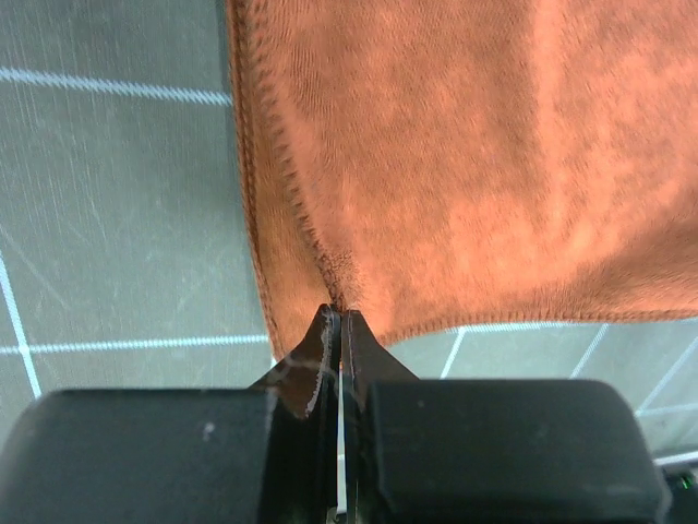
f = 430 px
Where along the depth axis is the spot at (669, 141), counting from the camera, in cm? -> approximately 19.1cm
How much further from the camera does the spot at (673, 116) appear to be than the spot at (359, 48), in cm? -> approximately 4.6cm
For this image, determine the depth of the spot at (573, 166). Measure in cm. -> approximately 18.5cm
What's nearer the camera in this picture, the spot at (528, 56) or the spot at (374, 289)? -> the spot at (528, 56)
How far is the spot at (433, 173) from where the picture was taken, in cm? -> approximately 17.1cm
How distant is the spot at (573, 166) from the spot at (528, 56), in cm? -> approximately 5.7cm
